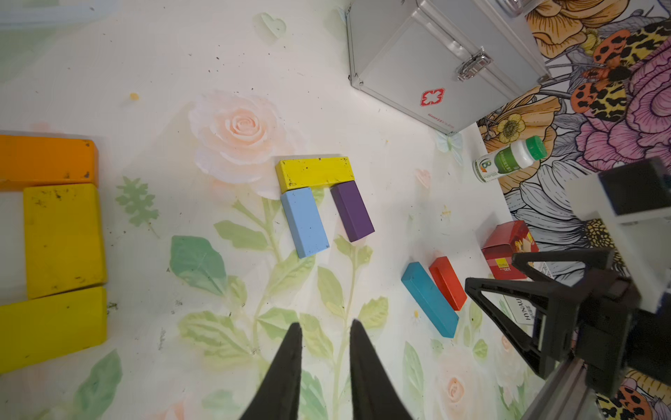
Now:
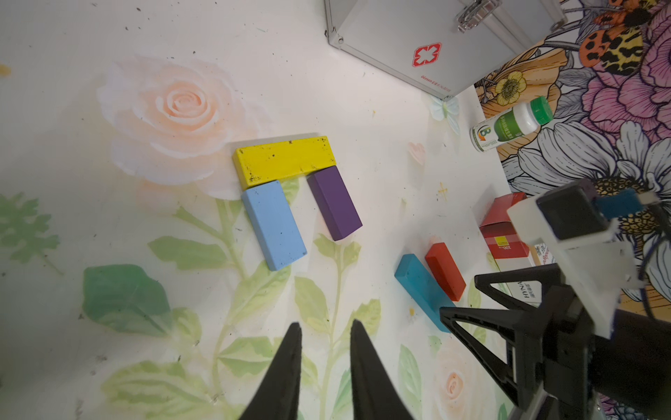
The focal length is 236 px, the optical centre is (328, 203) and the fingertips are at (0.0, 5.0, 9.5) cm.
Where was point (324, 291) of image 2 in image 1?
[341, 283]
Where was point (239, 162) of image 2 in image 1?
[282, 170]
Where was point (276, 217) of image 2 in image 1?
[307, 215]
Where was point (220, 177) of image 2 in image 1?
[266, 182]
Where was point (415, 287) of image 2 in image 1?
[419, 292]
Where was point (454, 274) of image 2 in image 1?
[456, 286]
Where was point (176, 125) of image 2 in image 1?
[238, 140]
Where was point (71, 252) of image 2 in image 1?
[165, 223]
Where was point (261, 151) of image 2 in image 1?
[298, 163]
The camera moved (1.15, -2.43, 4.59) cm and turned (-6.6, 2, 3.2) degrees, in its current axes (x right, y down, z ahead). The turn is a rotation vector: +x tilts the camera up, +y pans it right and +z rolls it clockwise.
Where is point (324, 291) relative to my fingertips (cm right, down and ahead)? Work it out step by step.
In image 1: (341, 283)
Lens distortion: small
Without the rotation = (341, 283) rotated by (6.6, -2, -3.2) degrees = (336, 253)
Parallax in y = 253 - 291 = -38 px
Pixels from centre = 253 - 203 = 50 px
Depth = (focal length * move down - pixels from centre * move ahead) / parallax = (236 * (-2.43) - 50 * 4.59) / (-38) = (-573.48 - 229.5) / (-38) = -802.98 / (-38) = 21.1 cm
Right of the camera: about -0.4 cm
Down from the camera: about 7.4 cm
Offset = (right, down, depth) - fingertips = (-0.4, 7.4, 21.1) - (0.0, 5.0, 9.5) = (-0.4, 2.4, 11.6) cm
Would the fingertips close on that exact spot? no
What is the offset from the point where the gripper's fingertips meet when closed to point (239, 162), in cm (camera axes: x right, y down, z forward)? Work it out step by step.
In image 1: (282, 170)
Lens distortion: small
Without the rotation = (282, 170) rotated by (6.6, -2, -3.2) degrees = (270, 144)
Parallax in x = 270 - 239 = 31 px
Pixels from centre = 270 - 328 = -58 px
Depth = (focal length * move right - pixels from centre * move ahead) / parallax = (236 * 1.15 - (-58) * 4.59) / 31 = (271.4 - (-266.22)) / 31 = 537.62 / 31 = 17.3 cm
Right of the camera: about -6.5 cm
Down from the camera: about -2.8 cm
Offset = (right, down, depth) - fingertips = (-6.5, -2.8, 17.3) - (0.0, 5.0, 9.5) = (-6.5, -7.8, 7.8) cm
Would the fingertips close on that exact spot? no
